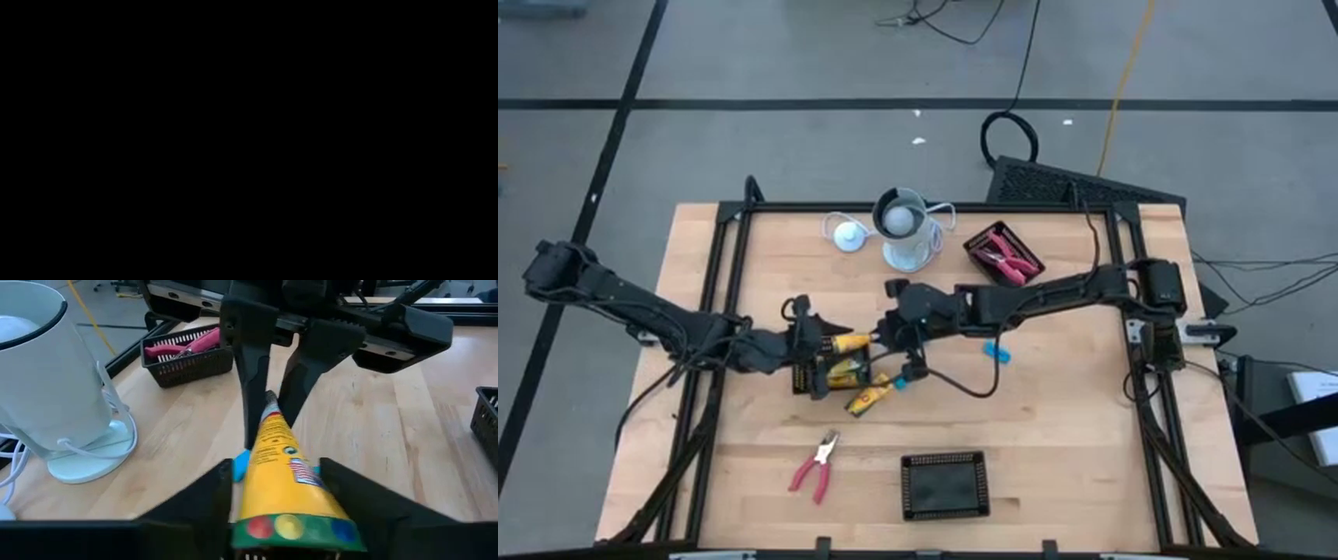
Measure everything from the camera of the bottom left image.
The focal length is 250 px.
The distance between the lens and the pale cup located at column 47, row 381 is 22.4 cm.
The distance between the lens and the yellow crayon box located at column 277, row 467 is 8.6 cm.
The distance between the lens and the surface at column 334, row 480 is 8.6 cm.
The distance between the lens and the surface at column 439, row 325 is 14.4 cm.
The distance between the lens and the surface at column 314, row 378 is 15.5 cm.
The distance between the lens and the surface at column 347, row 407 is 37.5 cm.
